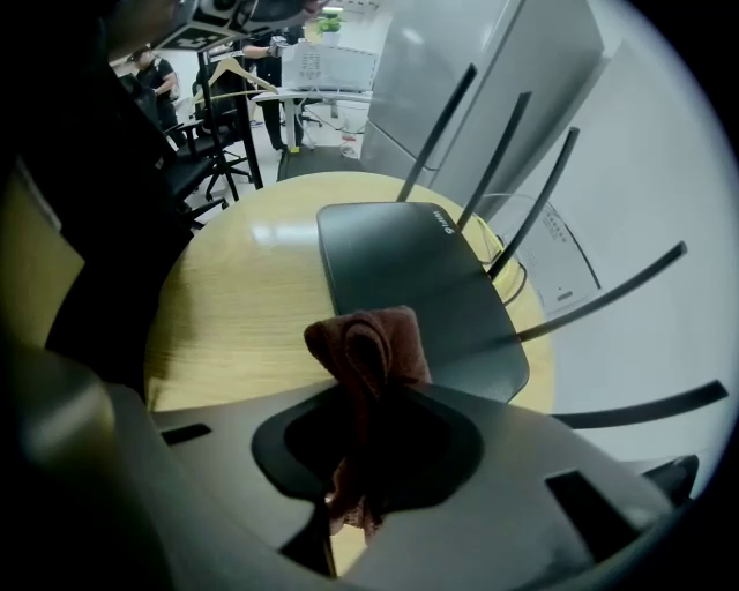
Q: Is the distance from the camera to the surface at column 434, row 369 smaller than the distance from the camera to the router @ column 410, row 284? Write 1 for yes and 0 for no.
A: 1
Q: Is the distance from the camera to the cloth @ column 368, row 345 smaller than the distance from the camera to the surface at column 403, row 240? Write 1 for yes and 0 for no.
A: 1
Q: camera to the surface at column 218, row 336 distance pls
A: 13.9cm
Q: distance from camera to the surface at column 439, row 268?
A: 17.4cm
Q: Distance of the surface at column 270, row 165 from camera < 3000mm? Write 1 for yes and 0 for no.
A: 1
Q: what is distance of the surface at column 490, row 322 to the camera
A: 16.0cm
